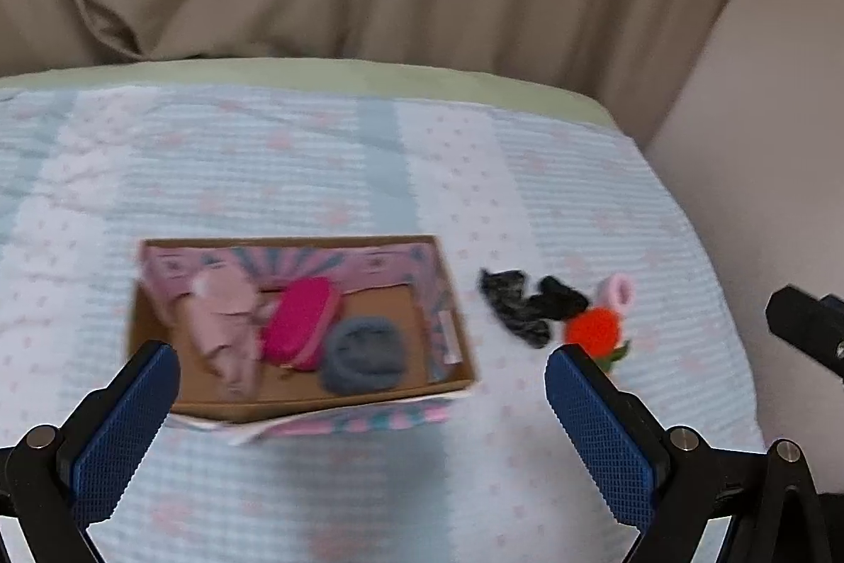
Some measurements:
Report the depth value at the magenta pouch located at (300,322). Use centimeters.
39.9 cm
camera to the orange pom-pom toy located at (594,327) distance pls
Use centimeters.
42.9 cm
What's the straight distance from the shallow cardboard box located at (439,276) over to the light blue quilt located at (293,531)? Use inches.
10.8 in
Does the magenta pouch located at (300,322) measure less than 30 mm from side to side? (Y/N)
N
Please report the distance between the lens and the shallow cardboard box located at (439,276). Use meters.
0.422 m
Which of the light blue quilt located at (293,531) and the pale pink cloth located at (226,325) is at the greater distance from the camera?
the pale pink cloth
